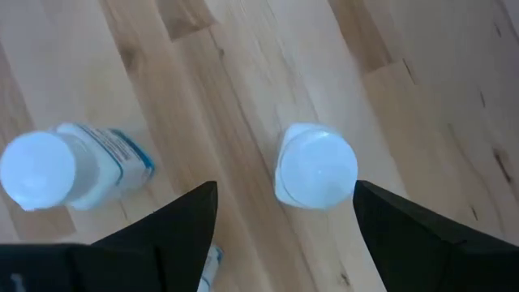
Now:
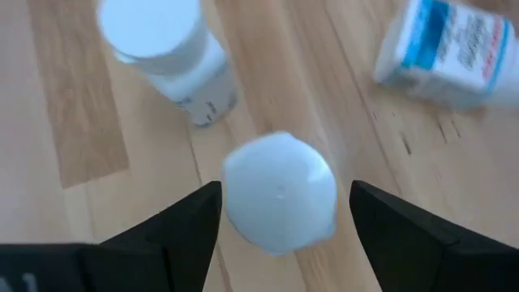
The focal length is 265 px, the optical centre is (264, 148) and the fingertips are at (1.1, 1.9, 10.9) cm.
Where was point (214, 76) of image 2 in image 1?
[114, 184]
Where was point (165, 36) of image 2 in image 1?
[53, 184]
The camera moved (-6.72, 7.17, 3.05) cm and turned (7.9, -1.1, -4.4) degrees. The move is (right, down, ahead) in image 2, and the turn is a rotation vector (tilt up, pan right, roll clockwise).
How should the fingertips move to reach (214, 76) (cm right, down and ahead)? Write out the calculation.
Same point in image 1: (114, 184)
Lens distortion: small
Without the rotation = (114, 184) rotated by (-7.9, 1.1, 4.4) degrees = (113, 210)
Parallax in y = 210 - 76 = 134 px
Pixels from centre = 210 - 148 = 62 px
Depth = (focal length * move down - pixels from centre * move ahead) / parallax = (265 * 7.17 - 62 * 3.05) / 134 = (1900.05 - 189.1) / 134 = 1710.95 / 134 = 12.8 cm
Right of the camera = (x - centre x) * depth / focal length = (214 - 264) * 12.8 / 265 = -2.4 cm
Down from the camera = (y - centre y) * depth / focal length = (76 - 148) * 12.8 / 265 = -3.5 cm
From the fingertips = (right, down, depth) - fingertips = (-2.4, -3.5, 12.8) - (1.1, 1.9, 10.9) = (-3.5, -5.4, 1.9) cm
If I closed now, would that point be between the fingertips? no
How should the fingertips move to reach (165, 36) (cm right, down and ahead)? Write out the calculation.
Same point in image 1: (53, 184)
Lens distortion: small
Without the rotation = (53, 184) rotated by (-7.9, 1.1, 4.4) degrees = (53, 205)
Parallax in y = 205 - 36 = 169 px
Pixels from centre = 205 - 148 = 57 px
Depth = (focal length * move down - pixels from centre * move ahead) / parallax = (265 * 7.17 - 57 * 3.05) / 169 = (1900.05 - 173.85) / 169 = 1726.2 / 169 = 10.2 cm
Right of the camera = (x - centre x) * depth / focal length = (165 - 264) * 10.2 / 265 = -3.8 cm
Down from the camera = (y - centre y) * depth / focal length = (36 - 148) * 10.2 / 265 = -4.3 cm
From the fingertips = (right, down, depth) - fingertips = (-3.8, -4.3, 10.2) - (1.1, 1.9, 10.9) = (-4.9, -6.2, -0.7) cm
If I closed now, would that point be between the fingertips? no
